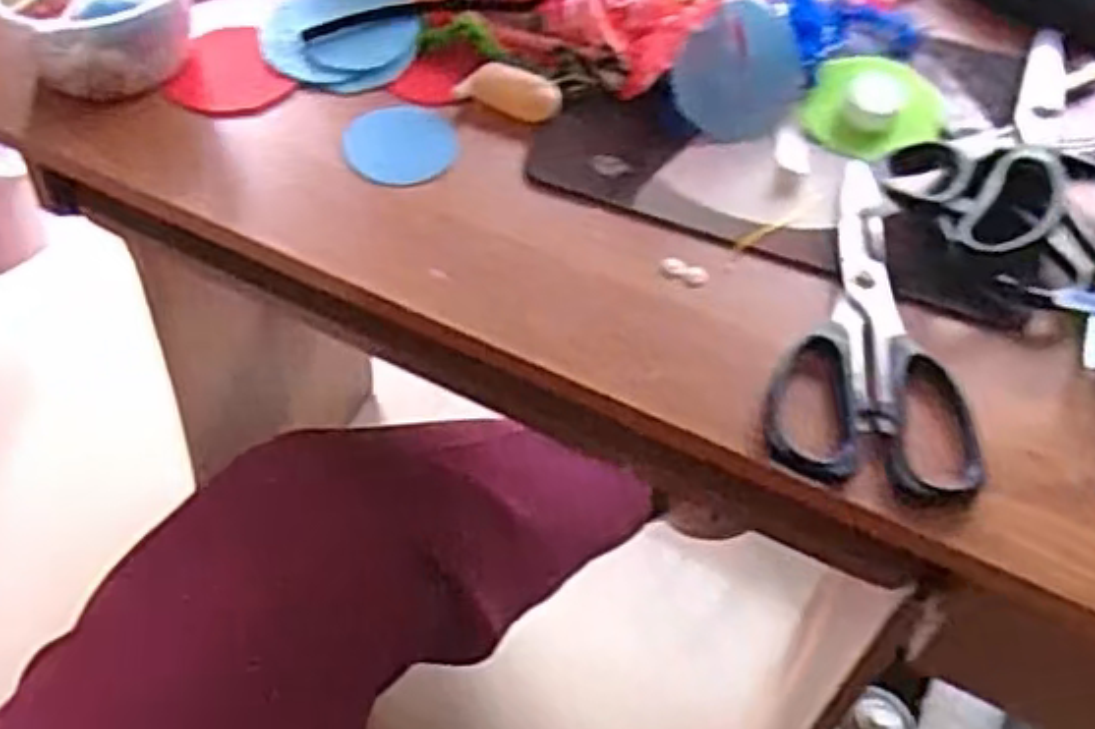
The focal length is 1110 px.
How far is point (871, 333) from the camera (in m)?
0.484
